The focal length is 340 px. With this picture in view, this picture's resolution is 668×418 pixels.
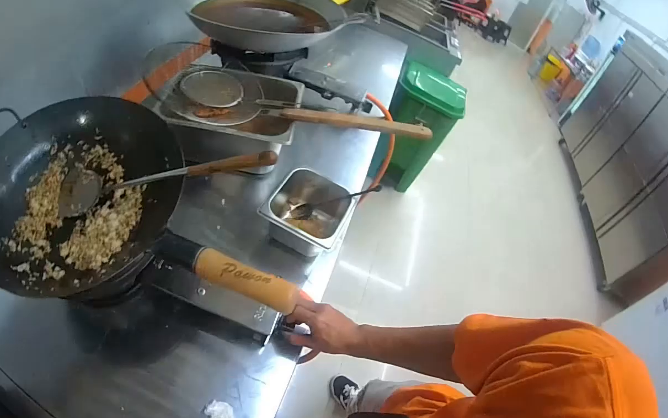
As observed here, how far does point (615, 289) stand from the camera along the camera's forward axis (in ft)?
6.251

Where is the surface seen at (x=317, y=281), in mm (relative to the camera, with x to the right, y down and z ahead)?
(-33, 149, 686)

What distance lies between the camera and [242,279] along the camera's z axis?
0.361 metres

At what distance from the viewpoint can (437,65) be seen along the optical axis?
170.0cm

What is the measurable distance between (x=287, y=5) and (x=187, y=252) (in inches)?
36.06

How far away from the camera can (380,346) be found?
48.4 cm

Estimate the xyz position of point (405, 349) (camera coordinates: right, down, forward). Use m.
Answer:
(0.105, 0.198, 0.445)

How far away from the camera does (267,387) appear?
0.545 m

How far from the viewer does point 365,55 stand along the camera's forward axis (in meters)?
1.775

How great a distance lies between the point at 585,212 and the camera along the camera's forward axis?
2744 mm

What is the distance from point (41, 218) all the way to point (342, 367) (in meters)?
1.263

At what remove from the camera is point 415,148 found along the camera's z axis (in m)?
1.922

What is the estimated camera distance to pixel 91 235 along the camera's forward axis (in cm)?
44.8

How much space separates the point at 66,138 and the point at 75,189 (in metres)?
0.109

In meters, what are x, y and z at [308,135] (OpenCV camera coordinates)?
(-0.075, -0.218, 0.990)
